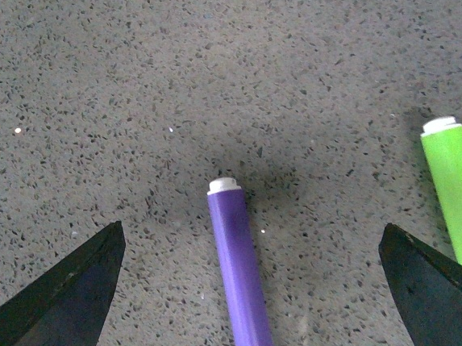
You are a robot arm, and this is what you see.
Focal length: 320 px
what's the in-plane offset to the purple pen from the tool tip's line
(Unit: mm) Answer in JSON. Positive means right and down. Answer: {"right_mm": -2, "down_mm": 29}
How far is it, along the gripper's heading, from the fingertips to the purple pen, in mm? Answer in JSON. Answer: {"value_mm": 20}
